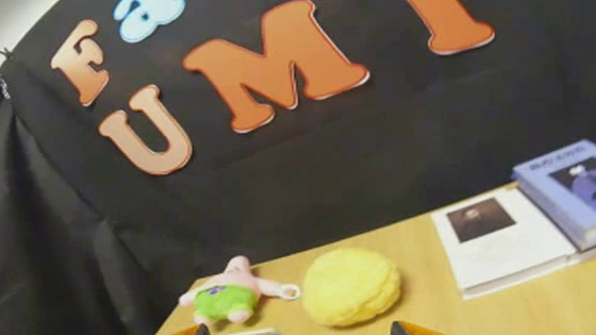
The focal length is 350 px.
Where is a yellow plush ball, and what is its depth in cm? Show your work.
Location: (349, 287)
Edges: (301, 287), (400, 287)
Size in the image = 400 - 301 = 99 px
Real size: about 14.3 cm
Depth = focal length * real size / size in the image = 350 * 14.3 / 99 = 50.6 cm
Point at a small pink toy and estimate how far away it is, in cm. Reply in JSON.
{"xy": [227, 298], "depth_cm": 63.4}
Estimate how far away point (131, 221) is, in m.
1.065
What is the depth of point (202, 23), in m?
0.701
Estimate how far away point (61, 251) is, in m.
0.968
